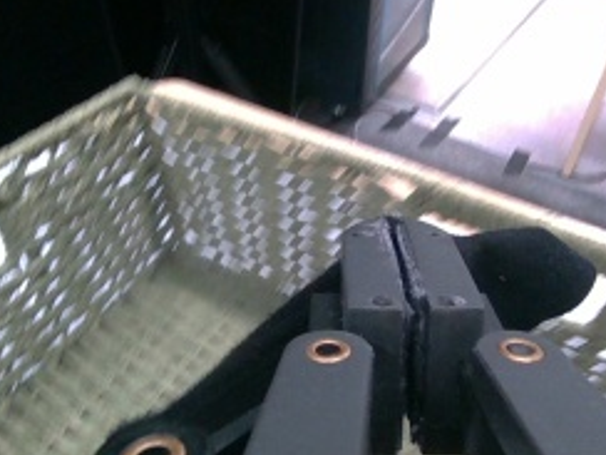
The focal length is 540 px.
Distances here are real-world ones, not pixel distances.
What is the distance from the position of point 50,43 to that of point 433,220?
1268 millimetres

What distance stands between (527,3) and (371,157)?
2.659 metres

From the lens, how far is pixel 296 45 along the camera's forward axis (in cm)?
136.5

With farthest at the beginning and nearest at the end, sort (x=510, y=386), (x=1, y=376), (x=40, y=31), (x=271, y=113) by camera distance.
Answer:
(x=271, y=113) → (x=40, y=31) → (x=1, y=376) → (x=510, y=386)

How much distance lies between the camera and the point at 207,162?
26.8 centimetres

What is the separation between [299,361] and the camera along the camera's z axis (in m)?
0.068

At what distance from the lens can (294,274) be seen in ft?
0.954

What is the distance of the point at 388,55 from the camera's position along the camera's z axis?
166.3 cm

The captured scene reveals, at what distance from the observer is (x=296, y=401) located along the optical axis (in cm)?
6.1

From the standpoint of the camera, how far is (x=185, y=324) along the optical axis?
11.71 inches

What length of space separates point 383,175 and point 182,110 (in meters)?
0.101

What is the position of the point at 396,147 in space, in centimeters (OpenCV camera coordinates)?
(28.2, -23.8, 160.7)

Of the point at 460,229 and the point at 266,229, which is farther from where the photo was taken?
the point at 266,229

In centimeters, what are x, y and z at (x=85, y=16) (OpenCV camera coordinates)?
(-49.5, -48.5, 129.2)

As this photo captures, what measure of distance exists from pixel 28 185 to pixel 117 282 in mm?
85

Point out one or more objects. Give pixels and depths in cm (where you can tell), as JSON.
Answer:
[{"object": "black cloth", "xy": [527, 269]}, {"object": "basket", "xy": [132, 227], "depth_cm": 29.3}]

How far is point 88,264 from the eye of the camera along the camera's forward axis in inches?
10.88

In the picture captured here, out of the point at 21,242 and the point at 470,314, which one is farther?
the point at 21,242
